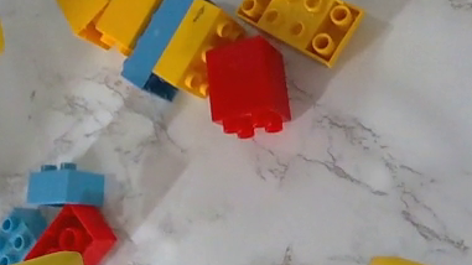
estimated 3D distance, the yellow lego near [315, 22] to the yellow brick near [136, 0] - 11 cm.
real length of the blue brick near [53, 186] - 4 cm.
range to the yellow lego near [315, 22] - 24 cm.
